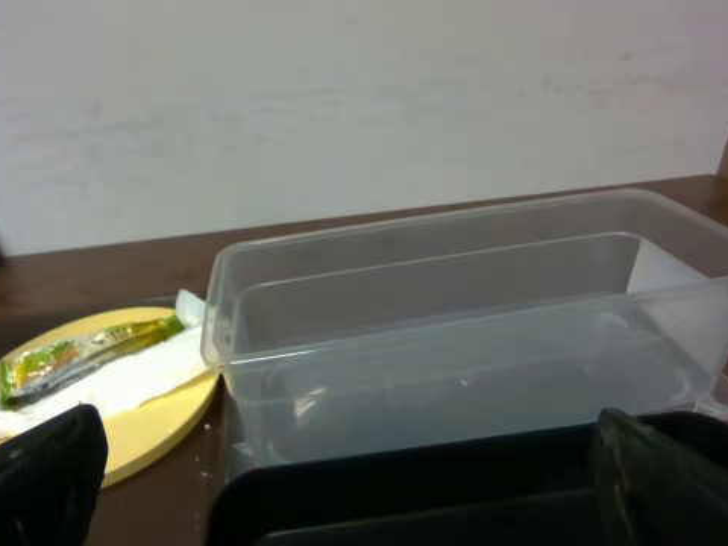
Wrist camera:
How far away does the surface at 131,357 sit from the point where this was shot, in centimetres? Answer in a sentence.

The camera sees the surface at 131,357 at a depth of 36.3 centimetres.

How far away does the surface at 181,147 sit from the point where this was shot, in centimetres? Answer in a sentence.

The camera sees the surface at 181,147 at a depth of 56.1 centimetres.

How far away does the surface at 246,175 sit from the point where this was shot, in centimetres? Answer in a sentence.

The camera sees the surface at 246,175 at a depth of 58.7 centimetres.

How far away does the surface at 725,520 sit from the point where this was shot, in centimetres? Answer in a sentence.

The camera sees the surface at 725,520 at a depth of 6.5 centimetres.

How far away does the surface at 169,442 sit from the point where this was shot, in centimetres? Answer in a sentence.

The camera sees the surface at 169,442 at a depth of 30.7 centimetres.

